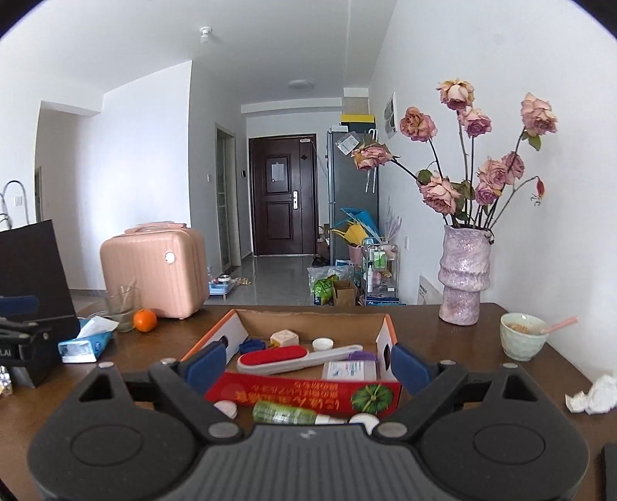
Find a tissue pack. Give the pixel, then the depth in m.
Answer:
(87,343), 0.453 m

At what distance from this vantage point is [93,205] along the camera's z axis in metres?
2.618

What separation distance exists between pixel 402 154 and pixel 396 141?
0.226m

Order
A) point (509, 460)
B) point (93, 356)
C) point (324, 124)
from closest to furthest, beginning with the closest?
point (509, 460) < point (93, 356) < point (324, 124)

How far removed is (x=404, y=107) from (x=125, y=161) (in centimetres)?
280.6

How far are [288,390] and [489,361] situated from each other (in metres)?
0.390

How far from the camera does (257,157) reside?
14.655ft

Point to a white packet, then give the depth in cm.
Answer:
[350,371], 40.7 cm

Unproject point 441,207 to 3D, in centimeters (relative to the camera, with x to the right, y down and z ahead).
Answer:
(23.1, -12.6, 45.8)

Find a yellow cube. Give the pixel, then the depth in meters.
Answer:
(284, 338), 0.535 meters

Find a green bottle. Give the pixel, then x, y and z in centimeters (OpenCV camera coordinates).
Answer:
(287, 413), at (-2.9, 17.5, 34.2)

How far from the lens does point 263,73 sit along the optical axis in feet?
9.188

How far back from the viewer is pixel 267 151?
14.530 ft

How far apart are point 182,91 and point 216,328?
291.1cm

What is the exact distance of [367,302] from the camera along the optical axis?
2091mm

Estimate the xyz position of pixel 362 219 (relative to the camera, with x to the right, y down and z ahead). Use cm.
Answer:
(48.7, -55.0, 261.7)

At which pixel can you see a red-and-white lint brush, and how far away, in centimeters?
(282,357), 47.8 centimeters

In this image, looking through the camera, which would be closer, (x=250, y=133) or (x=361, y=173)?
(x=361, y=173)

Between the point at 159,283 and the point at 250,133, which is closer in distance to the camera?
the point at 159,283

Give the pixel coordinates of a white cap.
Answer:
(322,343)

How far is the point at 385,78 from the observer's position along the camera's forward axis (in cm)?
204.3

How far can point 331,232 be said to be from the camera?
10.245 feet

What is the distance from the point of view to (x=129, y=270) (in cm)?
64.1
